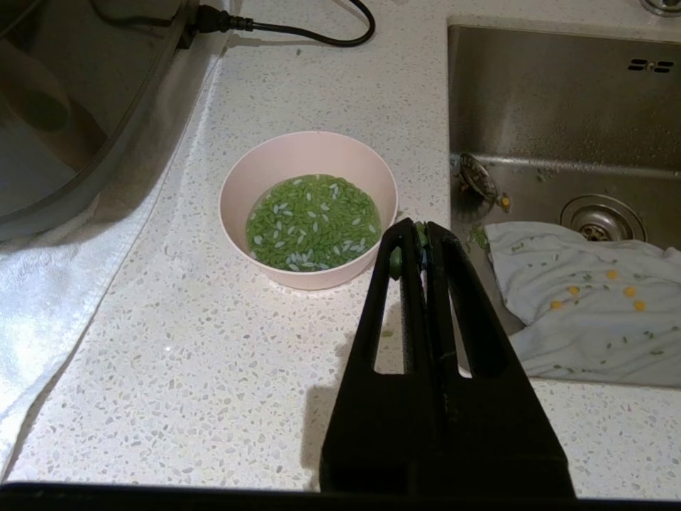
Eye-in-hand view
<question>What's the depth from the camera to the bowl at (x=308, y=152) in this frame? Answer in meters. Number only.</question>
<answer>0.348</answer>
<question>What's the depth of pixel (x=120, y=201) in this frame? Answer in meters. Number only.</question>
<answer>0.391</answer>
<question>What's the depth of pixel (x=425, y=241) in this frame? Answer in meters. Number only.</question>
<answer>0.122</answer>
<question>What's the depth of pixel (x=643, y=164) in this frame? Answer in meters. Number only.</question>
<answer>0.607</answer>
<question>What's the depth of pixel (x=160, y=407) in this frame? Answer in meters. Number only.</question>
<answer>0.311</answer>
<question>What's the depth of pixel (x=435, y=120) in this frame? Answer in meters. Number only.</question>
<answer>0.406</answer>
